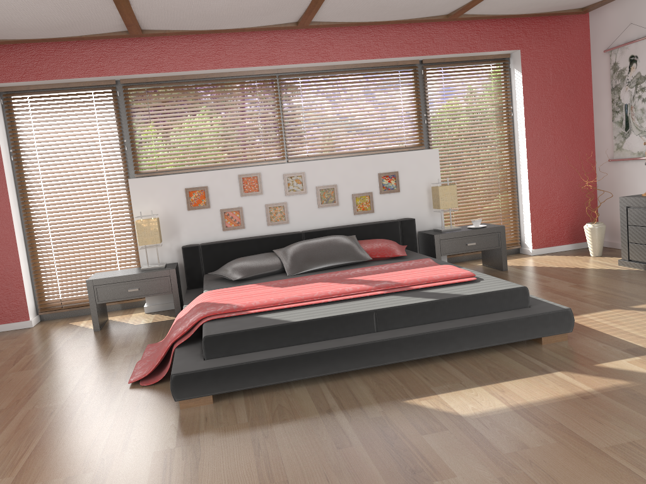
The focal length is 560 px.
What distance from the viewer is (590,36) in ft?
18.9

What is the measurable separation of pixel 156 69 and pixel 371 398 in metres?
3.65

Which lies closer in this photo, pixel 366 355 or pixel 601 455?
pixel 601 455

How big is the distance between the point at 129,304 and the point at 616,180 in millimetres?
4961

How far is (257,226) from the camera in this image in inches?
203

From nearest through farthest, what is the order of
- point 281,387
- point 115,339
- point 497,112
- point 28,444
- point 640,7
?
1. point 28,444
2. point 281,387
3. point 115,339
4. point 640,7
5. point 497,112

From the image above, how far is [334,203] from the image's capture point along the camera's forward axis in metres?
5.27

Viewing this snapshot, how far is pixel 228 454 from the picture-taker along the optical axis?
222 centimetres

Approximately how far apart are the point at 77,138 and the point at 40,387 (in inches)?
101

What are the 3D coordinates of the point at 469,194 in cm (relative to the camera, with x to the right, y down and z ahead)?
(153, -50, 585)

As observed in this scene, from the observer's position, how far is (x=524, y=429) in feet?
7.15

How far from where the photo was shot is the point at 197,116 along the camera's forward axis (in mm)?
5223

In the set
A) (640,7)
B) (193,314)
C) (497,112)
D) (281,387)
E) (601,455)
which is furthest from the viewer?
(497,112)

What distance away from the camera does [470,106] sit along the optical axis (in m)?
5.75

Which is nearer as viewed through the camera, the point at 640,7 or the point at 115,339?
the point at 115,339

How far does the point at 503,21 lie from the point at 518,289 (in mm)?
3477

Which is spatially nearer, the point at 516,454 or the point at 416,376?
the point at 516,454

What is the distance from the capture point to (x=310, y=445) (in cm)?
223

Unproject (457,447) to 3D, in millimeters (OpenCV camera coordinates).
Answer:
(504, 771, 2093)

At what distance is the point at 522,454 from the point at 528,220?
4245 mm

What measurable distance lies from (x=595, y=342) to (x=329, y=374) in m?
1.48

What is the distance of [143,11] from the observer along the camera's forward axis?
4.02 m

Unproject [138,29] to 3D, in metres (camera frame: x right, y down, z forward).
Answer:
(-1.47, -1.70, 4.46)
